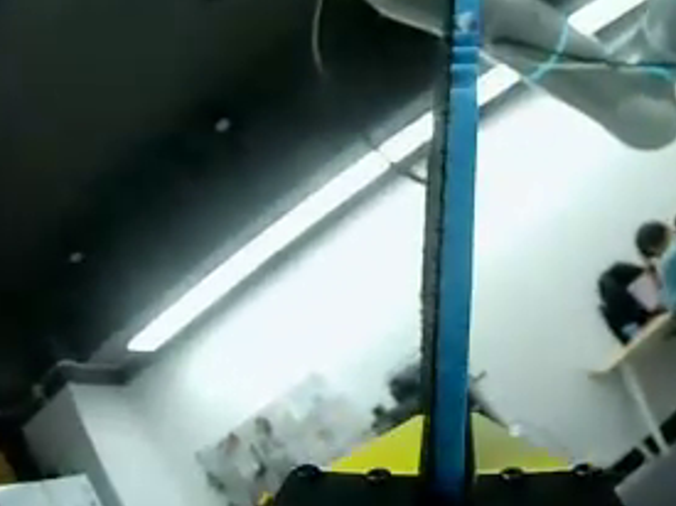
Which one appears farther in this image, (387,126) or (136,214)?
(136,214)

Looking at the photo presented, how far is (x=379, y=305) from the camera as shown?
3.330 metres

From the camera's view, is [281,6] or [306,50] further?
[306,50]

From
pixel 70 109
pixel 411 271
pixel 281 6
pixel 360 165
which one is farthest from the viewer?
pixel 411 271

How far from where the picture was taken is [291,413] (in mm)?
3370

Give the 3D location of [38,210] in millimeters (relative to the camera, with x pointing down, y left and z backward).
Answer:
(-235, 1932, -2904)

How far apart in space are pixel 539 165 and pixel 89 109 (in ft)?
9.126

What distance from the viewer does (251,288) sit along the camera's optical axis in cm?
370.3

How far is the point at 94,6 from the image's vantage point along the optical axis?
2022 mm

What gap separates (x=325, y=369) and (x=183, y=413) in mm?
1243

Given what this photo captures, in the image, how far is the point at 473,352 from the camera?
3062mm

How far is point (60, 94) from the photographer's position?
2331 mm

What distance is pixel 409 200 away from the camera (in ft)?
11.238

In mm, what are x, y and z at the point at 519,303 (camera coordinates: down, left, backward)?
(318, -1102, -3031)

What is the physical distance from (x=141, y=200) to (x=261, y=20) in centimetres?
151.1

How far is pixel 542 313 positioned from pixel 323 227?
1575 millimetres

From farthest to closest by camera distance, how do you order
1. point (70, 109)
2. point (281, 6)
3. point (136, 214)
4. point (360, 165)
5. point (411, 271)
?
point (136, 214), point (411, 271), point (360, 165), point (281, 6), point (70, 109)

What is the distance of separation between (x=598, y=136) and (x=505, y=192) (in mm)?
761

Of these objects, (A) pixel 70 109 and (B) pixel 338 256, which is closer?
(A) pixel 70 109

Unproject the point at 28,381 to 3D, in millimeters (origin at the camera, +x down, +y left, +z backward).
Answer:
(959, 2363, -3306)

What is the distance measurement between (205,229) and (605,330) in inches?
104.78

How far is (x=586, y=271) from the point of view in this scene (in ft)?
9.621

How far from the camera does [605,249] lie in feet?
9.564
